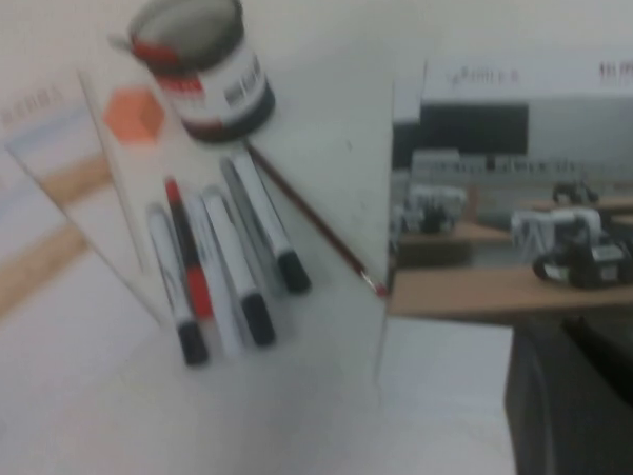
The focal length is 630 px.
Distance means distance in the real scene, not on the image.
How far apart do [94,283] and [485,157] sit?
1.029 ft

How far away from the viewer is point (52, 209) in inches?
21.93

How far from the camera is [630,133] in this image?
1.489ft

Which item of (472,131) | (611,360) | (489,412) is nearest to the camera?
(611,360)

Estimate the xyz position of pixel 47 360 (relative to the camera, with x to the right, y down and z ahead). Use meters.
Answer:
(-0.197, 0.091, 0.467)

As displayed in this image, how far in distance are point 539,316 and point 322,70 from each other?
0.30m

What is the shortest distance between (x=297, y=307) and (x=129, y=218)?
17.9cm

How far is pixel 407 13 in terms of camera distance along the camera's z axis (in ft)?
1.95

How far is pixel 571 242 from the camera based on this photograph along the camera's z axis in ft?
1.37

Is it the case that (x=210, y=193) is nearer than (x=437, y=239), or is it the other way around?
(x=437, y=239)

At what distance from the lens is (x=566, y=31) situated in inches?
20.84

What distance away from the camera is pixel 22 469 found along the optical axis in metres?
0.43

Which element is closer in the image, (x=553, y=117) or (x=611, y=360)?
(x=611, y=360)

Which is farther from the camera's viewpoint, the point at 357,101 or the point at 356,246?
the point at 357,101

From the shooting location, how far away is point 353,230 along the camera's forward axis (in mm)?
468

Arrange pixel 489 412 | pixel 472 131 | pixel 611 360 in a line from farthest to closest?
pixel 472 131 → pixel 489 412 → pixel 611 360

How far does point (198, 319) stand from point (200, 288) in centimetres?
2.3

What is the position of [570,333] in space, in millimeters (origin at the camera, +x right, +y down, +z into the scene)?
(42, 16, 106)

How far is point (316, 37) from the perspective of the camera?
1.999 ft

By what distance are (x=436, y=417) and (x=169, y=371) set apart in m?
0.18

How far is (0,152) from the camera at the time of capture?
62.2 centimetres

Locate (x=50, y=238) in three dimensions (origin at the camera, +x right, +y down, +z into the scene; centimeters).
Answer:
(-22.5, 0.1, 53.7)

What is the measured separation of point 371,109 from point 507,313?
21.8cm
